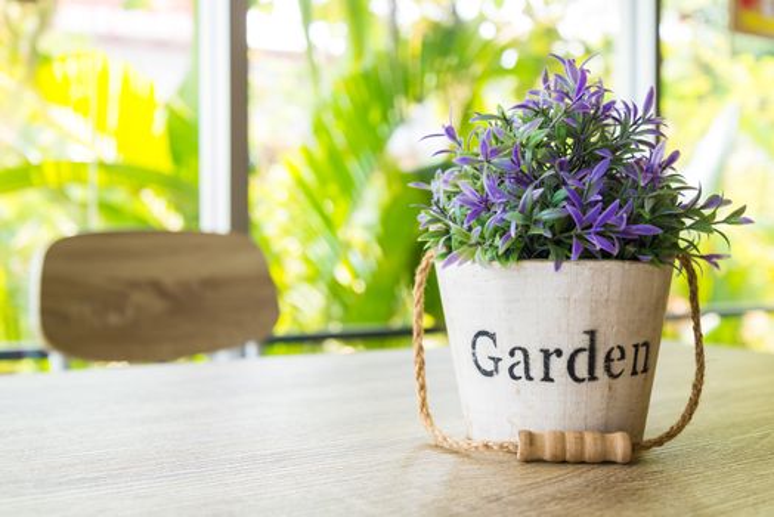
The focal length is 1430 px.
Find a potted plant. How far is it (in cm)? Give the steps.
Position in the image: (559, 260)
Endpoints: (514, 449), (585, 68)
Apparent size = sqrt((585 - 514)^2 + (449 - 68)^2) = 388 px
Real size ≈ 22.6 cm
Distance from the camera = focal length * real size / apparent size = 1430 * 22.6 / 388 = 83.3 cm
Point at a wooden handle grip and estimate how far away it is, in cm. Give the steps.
Position in the image: (575, 446)
Endpoints: (519, 445), (631, 448)
Apparent size = sqrt((631 - 519)^2 + (448 - 445)^2) = 112 px
Real size ≈ 6.4 cm
Distance from the camera = focal length * real size / apparent size = 1430 * 6.4 / 112 = 81.7 cm
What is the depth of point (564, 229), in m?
0.821
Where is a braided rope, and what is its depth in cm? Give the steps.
Position in the image: (514, 446)
Endpoints: (414, 370), (703, 367)
Apparent size = sqrt((703 - 414)^2 + (370 - 367)^2) = 289 px
Real size ≈ 17.6 cm
Distance from the camera = focal length * real size / apparent size = 1430 * 17.6 / 289 = 87.1 cm
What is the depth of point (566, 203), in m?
0.804
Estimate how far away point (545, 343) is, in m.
0.826
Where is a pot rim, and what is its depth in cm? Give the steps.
Position in the image: (564, 262)
Endpoints: (435, 262), (674, 262)
Apparent size = 674 - 435 = 239 px
Real size ≈ 13.7 cm
Distance from the camera = focal length * real size / apparent size = 1430 * 13.7 / 239 = 82.0 cm
